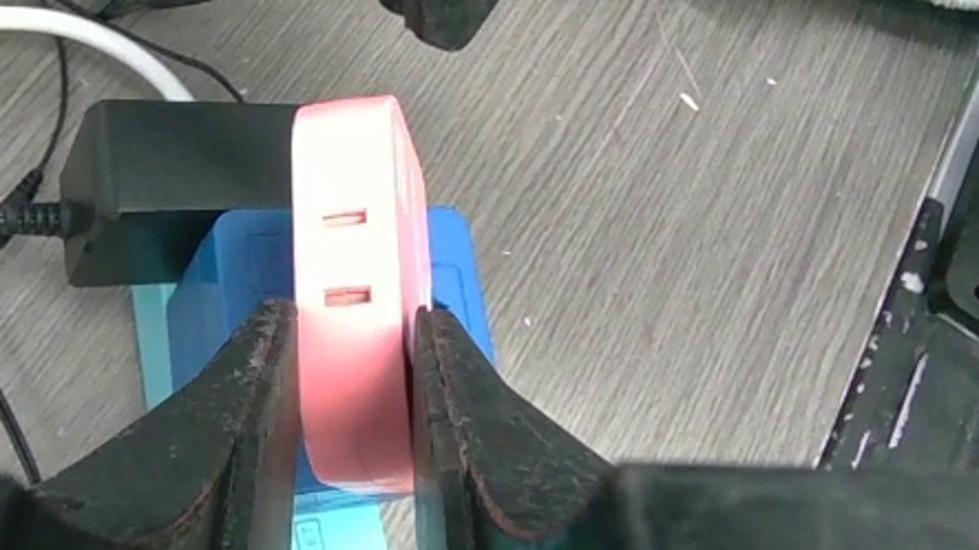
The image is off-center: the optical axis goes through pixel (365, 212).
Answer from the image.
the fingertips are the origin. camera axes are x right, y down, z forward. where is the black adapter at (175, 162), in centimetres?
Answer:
(-4.0, -2.9, 6.3)
